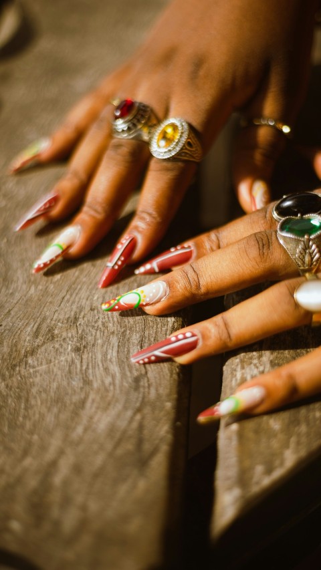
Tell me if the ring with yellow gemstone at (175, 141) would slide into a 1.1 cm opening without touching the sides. No
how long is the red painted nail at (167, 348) 2 cm
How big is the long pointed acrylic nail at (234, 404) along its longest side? 2 cm
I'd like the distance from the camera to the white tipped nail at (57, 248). 24 cm
